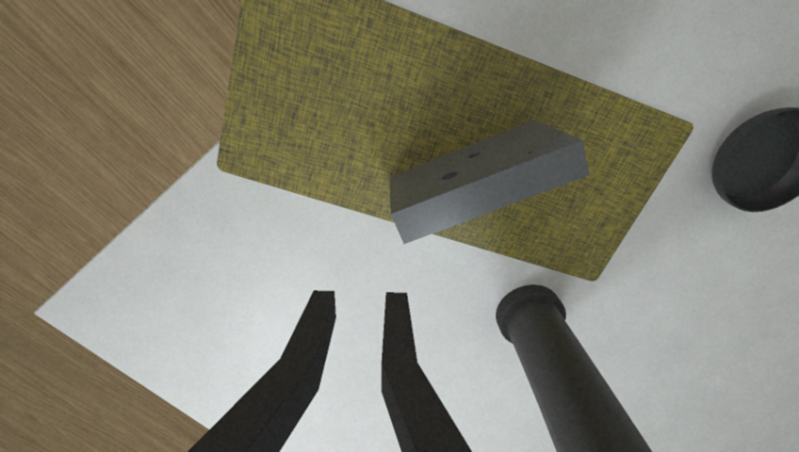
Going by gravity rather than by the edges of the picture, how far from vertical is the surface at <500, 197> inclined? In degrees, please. Approximately 90°
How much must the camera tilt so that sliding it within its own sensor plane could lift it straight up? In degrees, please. Approximately 66°
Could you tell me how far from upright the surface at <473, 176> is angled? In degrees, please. Approximately 1°
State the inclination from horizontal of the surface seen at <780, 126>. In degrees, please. Approximately 0°
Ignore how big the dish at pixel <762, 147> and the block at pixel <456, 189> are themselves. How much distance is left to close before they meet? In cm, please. Approximately 20 centimeters
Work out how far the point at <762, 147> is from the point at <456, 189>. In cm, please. Approximately 39 centimeters
